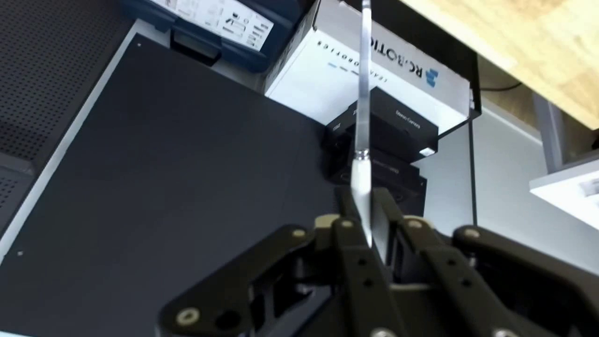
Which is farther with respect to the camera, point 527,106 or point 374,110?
point 527,106

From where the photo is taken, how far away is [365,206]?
0.542 ft

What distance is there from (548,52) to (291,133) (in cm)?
54.4

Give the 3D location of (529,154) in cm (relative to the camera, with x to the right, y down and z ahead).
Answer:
(93.8, -6.5, 141.4)

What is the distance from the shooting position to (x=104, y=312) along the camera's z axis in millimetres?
595

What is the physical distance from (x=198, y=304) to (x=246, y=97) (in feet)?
2.592

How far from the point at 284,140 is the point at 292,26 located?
261mm

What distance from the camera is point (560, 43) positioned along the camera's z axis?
0.442 meters

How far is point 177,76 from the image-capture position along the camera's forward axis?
0.778m

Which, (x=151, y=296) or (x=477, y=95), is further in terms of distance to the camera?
(x=477, y=95)

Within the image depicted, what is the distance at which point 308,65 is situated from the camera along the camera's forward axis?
0.742 meters

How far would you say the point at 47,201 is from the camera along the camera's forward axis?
60.8 cm

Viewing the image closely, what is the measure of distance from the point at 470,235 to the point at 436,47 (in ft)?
2.589

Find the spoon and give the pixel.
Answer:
[363,122]

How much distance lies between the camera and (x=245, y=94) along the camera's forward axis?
84.1 centimetres

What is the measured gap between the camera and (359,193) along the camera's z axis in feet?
0.547

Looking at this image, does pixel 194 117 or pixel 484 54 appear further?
pixel 194 117

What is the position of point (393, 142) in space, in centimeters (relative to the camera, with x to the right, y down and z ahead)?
(21.4, -6.5, 79.7)
